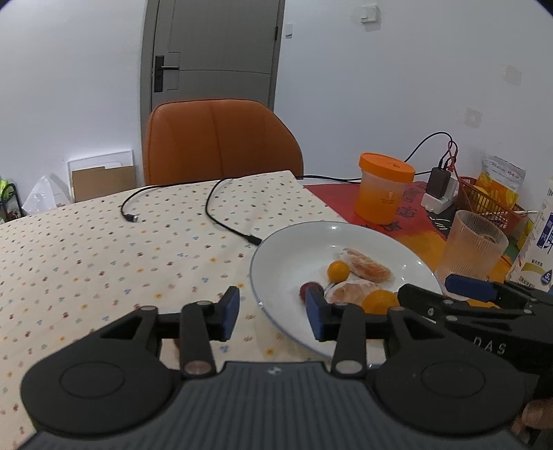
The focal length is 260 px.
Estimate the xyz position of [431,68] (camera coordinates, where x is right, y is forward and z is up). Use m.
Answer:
(0.510, 0.591, 0.526)

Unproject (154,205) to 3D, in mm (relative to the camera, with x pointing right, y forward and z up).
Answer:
(-195, 390, 41)

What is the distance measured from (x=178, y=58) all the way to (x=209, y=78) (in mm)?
244

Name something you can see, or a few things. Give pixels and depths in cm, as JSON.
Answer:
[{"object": "grey door", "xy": [212, 51], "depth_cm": 124.6}, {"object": "desk", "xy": [86, 249], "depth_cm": 27.6}, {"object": "orange chair", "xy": [221, 142], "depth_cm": 64.3}]

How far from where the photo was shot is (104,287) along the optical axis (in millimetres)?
233

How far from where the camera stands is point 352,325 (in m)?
0.08

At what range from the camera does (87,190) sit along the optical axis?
4.141 ft

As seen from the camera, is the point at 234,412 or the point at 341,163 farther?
the point at 341,163

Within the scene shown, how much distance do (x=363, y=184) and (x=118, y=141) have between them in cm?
148.4

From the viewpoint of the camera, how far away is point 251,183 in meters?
0.48

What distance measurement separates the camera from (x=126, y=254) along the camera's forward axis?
0.926 feet

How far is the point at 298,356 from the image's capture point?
0.648 ft

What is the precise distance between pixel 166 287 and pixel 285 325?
134 millimetres

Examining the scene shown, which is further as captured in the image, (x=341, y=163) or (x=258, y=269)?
(x=341, y=163)

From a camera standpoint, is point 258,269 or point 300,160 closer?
point 258,269

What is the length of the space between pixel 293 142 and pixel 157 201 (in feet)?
1.49

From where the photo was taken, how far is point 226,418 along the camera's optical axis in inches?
1.68

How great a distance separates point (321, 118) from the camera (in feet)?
3.91
